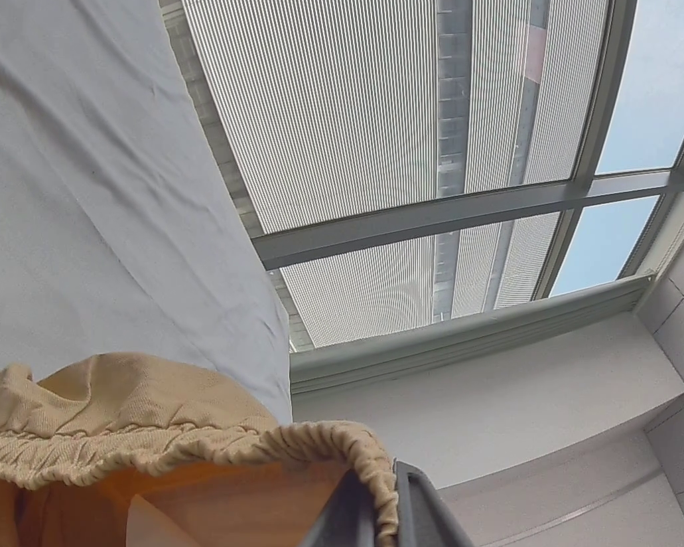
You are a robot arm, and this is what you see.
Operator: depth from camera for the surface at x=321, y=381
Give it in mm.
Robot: About 2040mm.
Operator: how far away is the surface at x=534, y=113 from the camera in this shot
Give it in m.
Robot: About 1.294m.
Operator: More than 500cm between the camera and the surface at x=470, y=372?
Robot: No.
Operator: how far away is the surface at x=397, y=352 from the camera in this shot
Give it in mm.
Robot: About 1966mm.
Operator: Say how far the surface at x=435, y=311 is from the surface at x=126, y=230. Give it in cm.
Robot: About 174.8cm.
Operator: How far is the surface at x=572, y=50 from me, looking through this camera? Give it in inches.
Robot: About 42.7in.
